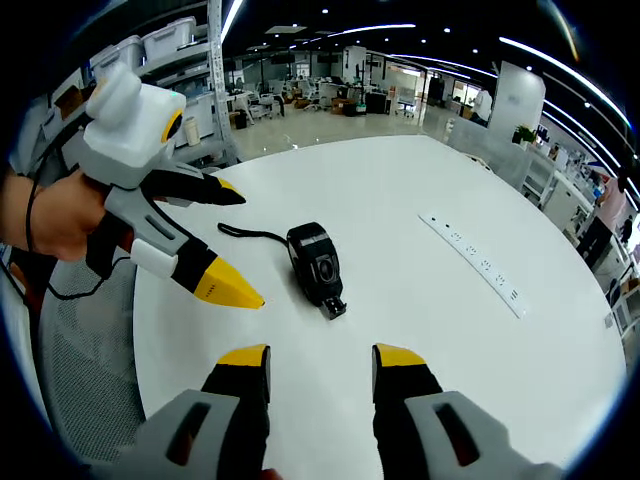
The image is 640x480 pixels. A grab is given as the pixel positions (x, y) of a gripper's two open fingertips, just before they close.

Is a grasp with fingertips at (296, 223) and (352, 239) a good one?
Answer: No

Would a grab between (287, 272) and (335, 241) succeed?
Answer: Yes

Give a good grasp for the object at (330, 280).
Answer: [[295, 284], [333, 236]]

